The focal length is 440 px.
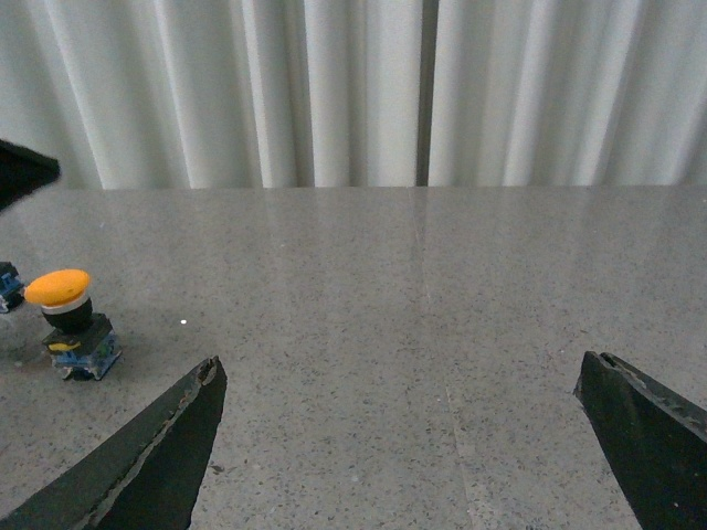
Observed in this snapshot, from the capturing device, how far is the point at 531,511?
0.771ft

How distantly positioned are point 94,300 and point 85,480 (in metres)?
0.408

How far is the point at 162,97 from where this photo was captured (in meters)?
0.673

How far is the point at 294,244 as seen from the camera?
1.686 feet

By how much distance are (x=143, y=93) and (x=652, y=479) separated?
769mm

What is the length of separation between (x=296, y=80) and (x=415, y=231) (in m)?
0.301

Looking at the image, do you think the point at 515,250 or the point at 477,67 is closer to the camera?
the point at 515,250

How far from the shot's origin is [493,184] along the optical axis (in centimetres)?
71.6

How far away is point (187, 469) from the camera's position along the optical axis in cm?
8.2

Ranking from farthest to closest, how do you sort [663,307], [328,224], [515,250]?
1. [328,224]
2. [515,250]
3. [663,307]

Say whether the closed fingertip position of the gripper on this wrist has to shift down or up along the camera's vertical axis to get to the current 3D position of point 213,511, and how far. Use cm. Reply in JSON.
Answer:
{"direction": "down", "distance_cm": 10.9}

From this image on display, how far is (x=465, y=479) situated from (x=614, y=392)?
19.0cm

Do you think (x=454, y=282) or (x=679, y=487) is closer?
(x=679, y=487)

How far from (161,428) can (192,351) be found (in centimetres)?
29.5

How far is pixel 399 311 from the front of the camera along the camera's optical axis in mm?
394

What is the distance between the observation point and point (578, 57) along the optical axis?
61.8 cm

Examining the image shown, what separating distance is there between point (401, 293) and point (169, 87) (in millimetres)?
477

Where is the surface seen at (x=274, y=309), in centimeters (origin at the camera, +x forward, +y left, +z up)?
(40.0, 7.2, -3.6)

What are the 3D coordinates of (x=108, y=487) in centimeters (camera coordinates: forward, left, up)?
(6.2, 3.5, -3.1)

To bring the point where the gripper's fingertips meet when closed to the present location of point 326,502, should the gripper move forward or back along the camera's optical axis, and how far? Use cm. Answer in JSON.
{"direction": "forward", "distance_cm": 14.1}

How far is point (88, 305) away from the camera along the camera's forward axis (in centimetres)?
30.8

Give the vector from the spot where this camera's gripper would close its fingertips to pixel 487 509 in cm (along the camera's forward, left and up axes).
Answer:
(13.6, -6.5, -10.7)

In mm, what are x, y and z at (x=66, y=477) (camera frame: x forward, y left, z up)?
(64, 42, -31)

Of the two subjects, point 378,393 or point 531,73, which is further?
point 531,73

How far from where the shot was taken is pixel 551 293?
417mm

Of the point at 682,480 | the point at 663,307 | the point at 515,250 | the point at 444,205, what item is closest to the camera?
the point at 682,480

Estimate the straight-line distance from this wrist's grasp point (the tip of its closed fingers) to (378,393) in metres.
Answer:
0.219
